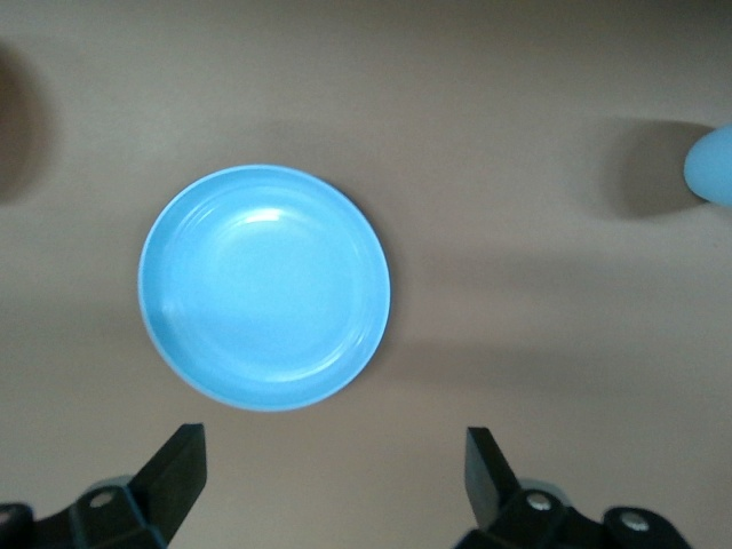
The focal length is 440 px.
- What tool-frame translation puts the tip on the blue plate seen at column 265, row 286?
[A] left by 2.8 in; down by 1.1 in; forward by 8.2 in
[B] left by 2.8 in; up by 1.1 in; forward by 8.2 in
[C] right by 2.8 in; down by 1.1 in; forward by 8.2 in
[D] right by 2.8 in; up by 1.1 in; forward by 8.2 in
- B
